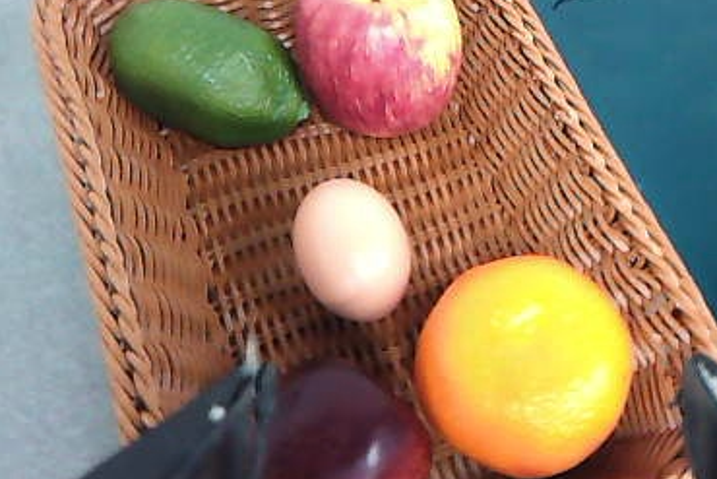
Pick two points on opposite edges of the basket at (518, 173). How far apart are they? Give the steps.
Real size ≈ 19.9 cm
Edges: (107, 364), (606, 136)
Size in the image = sqrt((606 - 107)^2 + (364 - 136)^2) = 549 px
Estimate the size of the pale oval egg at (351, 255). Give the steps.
Real size ≈ 5.6 cm
Edges: (351, 179), (351, 319)
Size in the image = 319 - 179 = 140 px
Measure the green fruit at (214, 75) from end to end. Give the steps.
Real size ≈ 8.5 cm
Edges: (110, 33), (307, 114)
Size in the image = sqrt((307 - 110)^2 + (114 - 33)^2) = 213 px
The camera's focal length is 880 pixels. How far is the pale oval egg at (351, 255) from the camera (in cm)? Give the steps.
Distance = focal length * real size / size in the image = 880 * 5.6 / 140 = 35.2 cm
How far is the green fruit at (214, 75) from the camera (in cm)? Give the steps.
Distance = focal length * real size / size in the image = 880 * 8.5 / 213 = 35.1 cm
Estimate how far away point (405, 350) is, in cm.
35.4
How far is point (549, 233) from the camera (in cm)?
37.0
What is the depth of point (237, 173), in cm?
38.9
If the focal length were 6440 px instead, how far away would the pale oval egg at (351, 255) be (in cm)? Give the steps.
Distance = focal length * real size / size in the image = 6440 * 5.6 / 140 = 257.6 cm
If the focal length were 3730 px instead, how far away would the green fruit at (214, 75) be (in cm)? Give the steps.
Distance = focal length * real size / size in the image = 3730 * 8.5 / 213 = 148.8 cm
